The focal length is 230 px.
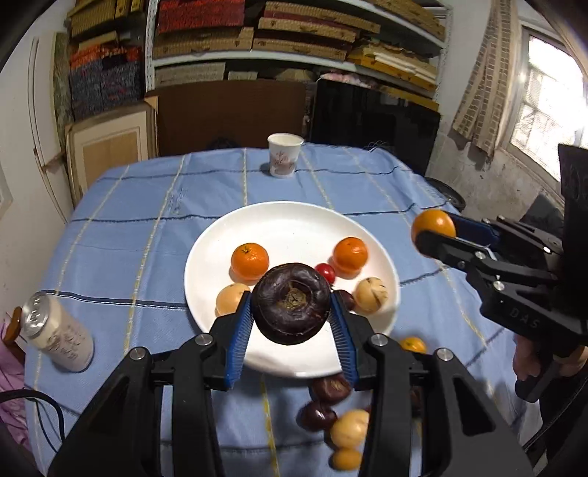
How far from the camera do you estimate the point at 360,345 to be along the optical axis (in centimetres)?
7.5

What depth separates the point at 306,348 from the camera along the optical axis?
0.216 meters

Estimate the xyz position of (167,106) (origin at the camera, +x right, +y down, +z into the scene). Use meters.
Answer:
(-0.653, -0.725, 0.914)

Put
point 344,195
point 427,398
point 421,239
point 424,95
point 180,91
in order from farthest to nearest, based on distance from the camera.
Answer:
point 424,95, point 180,91, point 344,195, point 421,239, point 427,398

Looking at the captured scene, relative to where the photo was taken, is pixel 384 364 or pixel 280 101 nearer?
pixel 384 364

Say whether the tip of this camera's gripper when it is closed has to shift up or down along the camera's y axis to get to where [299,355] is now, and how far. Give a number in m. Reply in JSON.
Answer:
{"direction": "down", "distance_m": 0.080}

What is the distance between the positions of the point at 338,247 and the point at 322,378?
0.161 meters

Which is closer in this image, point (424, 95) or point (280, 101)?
point (280, 101)

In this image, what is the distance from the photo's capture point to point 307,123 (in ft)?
3.913

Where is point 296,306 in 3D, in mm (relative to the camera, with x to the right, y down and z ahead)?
(3, 32, 107)

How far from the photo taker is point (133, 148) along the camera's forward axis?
927 mm

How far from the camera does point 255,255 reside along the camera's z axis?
0.255m

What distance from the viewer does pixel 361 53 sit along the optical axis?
0.948 metres

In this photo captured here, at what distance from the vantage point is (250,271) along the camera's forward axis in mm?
251

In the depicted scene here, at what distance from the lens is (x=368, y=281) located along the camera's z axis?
246 millimetres

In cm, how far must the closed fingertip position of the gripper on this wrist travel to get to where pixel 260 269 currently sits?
12.9

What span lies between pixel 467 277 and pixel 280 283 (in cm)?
11.1

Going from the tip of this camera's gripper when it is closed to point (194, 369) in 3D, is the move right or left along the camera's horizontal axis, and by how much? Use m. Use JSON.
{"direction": "left", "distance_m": 0.031}

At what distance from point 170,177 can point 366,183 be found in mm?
458

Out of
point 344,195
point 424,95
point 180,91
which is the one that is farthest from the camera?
point 424,95

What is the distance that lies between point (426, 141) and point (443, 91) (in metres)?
0.484

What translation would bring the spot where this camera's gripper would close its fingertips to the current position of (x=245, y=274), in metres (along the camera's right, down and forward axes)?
(-0.051, 0.002, 0.121)

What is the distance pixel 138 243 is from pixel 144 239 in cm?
1.3

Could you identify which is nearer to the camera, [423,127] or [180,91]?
[180,91]

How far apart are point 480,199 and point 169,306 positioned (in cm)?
173.8

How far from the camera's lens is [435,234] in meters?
0.127

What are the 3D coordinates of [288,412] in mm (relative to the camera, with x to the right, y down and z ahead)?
(-2, 165, 173)
